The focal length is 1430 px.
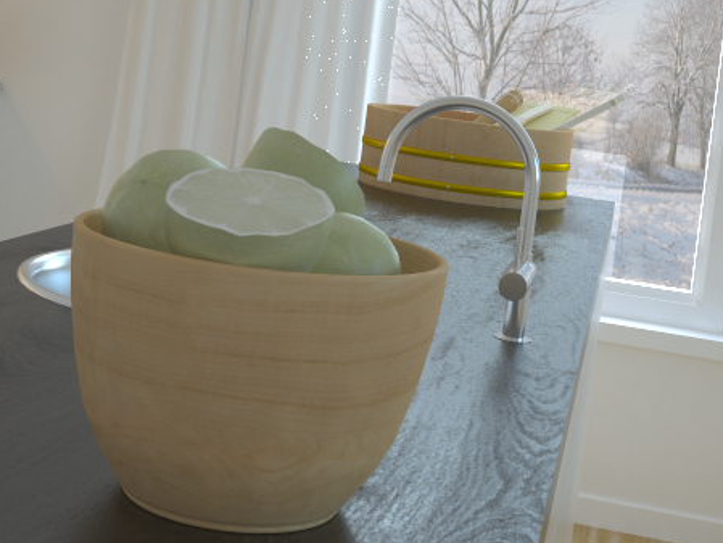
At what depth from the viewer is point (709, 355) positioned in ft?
12.4

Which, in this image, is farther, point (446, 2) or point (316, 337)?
point (446, 2)

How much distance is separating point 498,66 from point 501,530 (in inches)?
126

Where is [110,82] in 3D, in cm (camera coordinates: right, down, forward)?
(-72, -53, 404)

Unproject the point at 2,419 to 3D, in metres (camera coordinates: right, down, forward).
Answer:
(-0.22, 0.09, 0.88)

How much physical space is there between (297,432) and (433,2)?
332cm

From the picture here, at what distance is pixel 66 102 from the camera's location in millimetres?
4072

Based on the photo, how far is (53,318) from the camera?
1.17m

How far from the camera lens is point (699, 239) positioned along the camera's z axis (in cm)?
386

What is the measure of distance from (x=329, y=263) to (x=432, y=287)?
2.1 inches

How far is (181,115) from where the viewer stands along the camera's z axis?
3889 millimetres

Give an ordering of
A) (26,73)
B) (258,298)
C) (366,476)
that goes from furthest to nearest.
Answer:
(26,73) > (366,476) > (258,298)

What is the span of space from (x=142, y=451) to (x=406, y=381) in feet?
0.45

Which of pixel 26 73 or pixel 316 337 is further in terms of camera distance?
pixel 26 73

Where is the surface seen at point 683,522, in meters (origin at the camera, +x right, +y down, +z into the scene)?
(0.84, 0.64, 3.88)

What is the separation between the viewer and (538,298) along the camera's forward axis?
1.57 meters

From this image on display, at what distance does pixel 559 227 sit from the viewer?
224cm

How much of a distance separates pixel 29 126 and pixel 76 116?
5.8 inches

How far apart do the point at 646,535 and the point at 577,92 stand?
1175 millimetres

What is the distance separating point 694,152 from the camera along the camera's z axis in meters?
3.84

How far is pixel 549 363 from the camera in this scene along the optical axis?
4.11ft

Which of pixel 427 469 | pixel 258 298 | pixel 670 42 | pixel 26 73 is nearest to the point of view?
pixel 258 298

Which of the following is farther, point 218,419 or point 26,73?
point 26,73
